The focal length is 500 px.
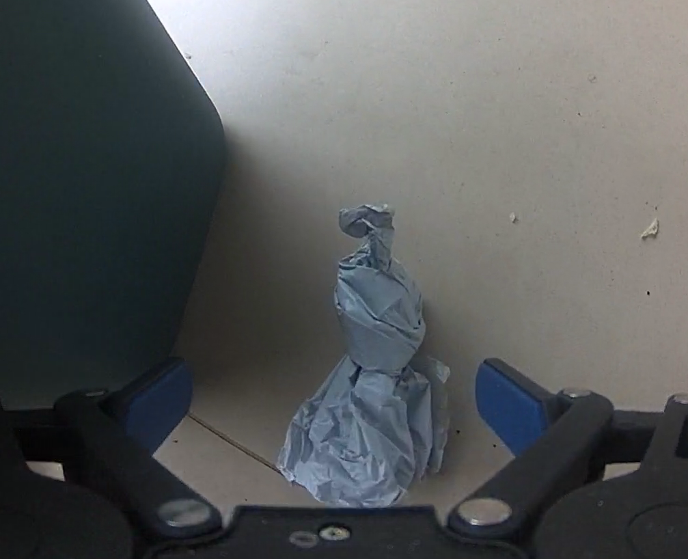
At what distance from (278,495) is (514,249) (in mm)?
168

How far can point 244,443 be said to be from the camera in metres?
0.240

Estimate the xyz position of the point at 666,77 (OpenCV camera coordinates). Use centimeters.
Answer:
(19.8, -12.0, 24.7)

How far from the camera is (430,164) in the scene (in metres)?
0.258

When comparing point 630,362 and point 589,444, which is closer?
point 589,444

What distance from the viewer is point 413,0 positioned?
11.12 inches

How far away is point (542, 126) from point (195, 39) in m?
0.226

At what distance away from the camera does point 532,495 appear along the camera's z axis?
0.064 m

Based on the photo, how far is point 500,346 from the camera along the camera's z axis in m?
0.235

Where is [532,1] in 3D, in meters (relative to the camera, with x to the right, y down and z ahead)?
(0.120, -0.174, 0.270)

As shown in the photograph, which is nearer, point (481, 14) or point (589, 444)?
point (589, 444)

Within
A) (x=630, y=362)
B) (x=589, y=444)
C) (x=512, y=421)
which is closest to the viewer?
(x=589, y=444)

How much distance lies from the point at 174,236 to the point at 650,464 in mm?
220

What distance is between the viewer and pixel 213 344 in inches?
10.03

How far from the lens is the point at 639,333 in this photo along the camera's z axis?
8.85 inches

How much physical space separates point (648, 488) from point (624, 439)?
0.027 m

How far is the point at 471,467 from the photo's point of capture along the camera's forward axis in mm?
223

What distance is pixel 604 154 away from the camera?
0.245m

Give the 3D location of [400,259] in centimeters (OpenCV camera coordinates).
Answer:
(2.8, -1.0, 25.2)

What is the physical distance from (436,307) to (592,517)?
19.0cm

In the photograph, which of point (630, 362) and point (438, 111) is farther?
point (438, 111)

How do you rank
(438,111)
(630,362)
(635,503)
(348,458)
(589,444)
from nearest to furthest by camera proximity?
(635,503) < (589,444) < (348,458) < (630,362) < (438,111)

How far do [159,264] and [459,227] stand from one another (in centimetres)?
14.7
